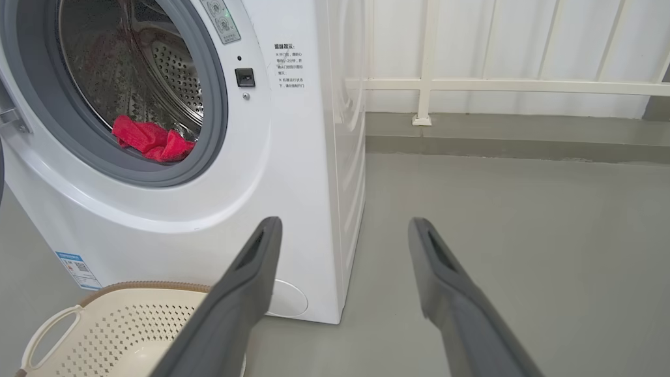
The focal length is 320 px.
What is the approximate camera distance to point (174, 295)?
55.8cm

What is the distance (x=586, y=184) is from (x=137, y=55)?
52.16 inches

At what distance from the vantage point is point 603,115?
1287 mm

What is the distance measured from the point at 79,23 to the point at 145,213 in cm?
35.0

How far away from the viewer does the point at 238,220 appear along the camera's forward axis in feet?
1.621

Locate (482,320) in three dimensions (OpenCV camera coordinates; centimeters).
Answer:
(3.3, 2.9, 7.0)

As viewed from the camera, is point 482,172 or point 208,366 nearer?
point 208,366

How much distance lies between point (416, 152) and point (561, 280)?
0.681m

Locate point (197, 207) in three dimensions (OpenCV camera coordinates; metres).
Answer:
(-0.225, 0.031, 0.521)

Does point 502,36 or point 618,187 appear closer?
point 618,187

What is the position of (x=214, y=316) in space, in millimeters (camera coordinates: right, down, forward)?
(-27, 28, 69)

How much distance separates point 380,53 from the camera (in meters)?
1.268

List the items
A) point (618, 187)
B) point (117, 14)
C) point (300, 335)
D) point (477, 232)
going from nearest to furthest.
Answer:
point (300, 335) → point (117, 14) → point (477, 232) → point (618, 187)

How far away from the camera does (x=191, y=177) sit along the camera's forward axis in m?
0.499

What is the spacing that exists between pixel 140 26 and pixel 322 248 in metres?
0.688

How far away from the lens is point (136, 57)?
774 mm

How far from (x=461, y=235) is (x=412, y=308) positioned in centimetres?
28.0

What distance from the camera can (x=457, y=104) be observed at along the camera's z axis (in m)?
1.362

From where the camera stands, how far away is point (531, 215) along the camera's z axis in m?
0.883

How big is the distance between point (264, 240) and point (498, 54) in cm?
135.4

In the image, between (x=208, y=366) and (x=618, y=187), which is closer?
(x=208, y=366)

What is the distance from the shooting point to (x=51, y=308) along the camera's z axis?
70.3 cm

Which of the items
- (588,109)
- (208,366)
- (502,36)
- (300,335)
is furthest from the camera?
(588,109)
